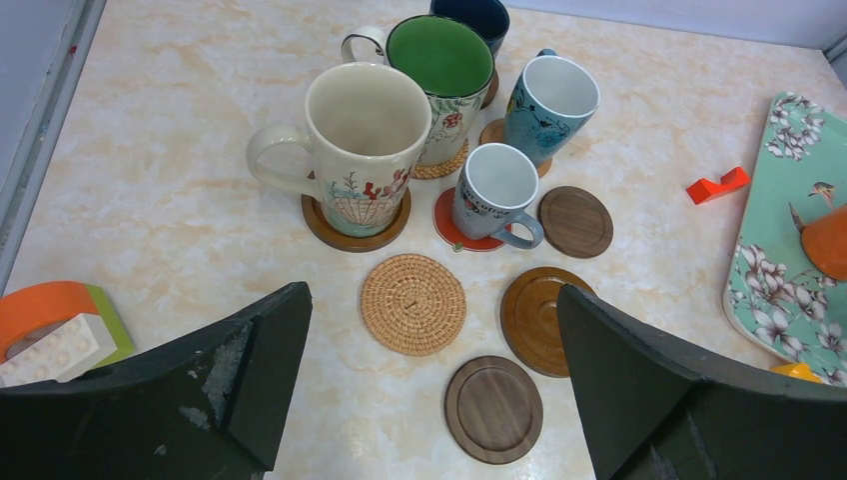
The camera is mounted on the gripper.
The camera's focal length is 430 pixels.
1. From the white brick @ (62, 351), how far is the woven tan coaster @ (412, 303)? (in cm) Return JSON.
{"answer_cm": 26}
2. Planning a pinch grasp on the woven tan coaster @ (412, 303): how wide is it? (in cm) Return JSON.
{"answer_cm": 10}
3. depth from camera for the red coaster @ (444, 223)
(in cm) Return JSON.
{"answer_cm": 45}
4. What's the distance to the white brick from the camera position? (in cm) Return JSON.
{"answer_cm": 30}
